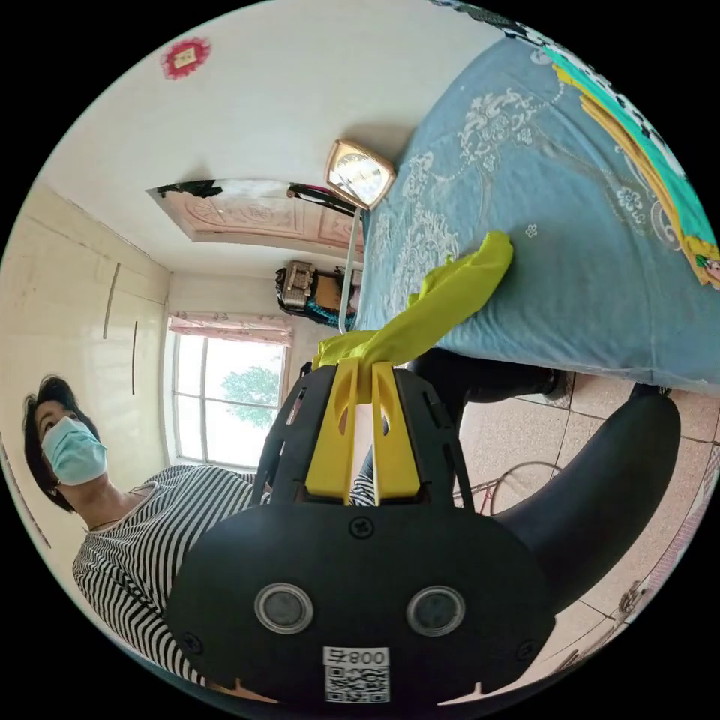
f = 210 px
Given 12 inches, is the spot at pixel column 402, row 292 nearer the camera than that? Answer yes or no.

No

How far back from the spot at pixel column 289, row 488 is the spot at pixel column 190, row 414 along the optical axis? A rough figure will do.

~122 inches

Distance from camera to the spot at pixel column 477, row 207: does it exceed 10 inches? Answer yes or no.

Yes

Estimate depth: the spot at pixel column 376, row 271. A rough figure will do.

~41 inches

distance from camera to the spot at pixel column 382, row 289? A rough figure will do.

~36 inches

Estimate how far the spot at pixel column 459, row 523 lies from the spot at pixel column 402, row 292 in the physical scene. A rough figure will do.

~30 inches

